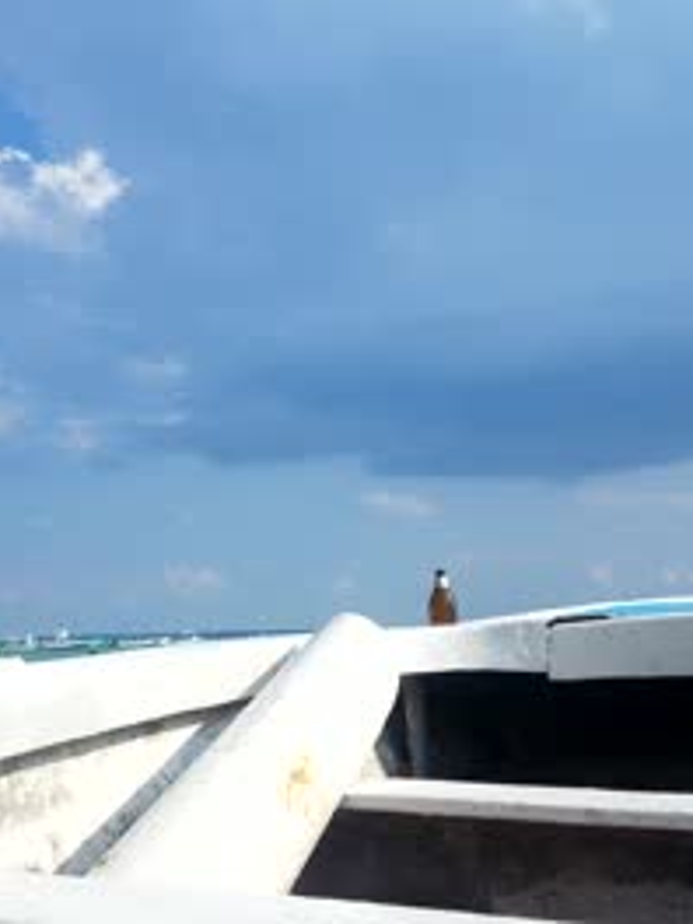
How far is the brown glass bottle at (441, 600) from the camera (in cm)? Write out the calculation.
Opposite edges: (438, 568), (444, 626)
True size ≈ 33.0 cm
Apparent size = √((444 - 438)² + (626 - 568)²) = 58 px
Focal length ≈ 1220 px
Distance = focal length × true size / apparent size = 1220 × 33.0 / 58 = 694.1 cm
